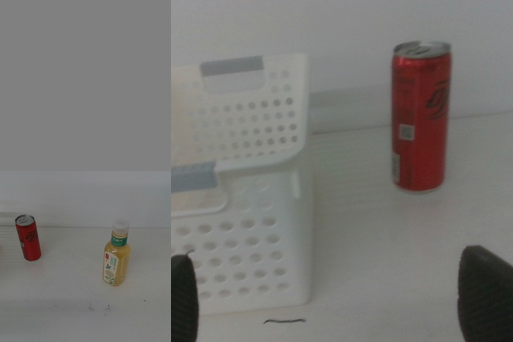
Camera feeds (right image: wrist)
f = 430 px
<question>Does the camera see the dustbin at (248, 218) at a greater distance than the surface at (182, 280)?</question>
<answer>Yep.</answer>
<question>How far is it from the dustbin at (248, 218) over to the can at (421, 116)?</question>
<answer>0.215 meters.</answer>
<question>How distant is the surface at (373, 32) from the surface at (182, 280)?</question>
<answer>0.518 meters.</answer>
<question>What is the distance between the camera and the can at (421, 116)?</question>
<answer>0.414 meters.</answer>
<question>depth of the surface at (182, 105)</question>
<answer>0.487 meters.</answer>
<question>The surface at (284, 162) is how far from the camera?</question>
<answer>0.247 meters.</answer>
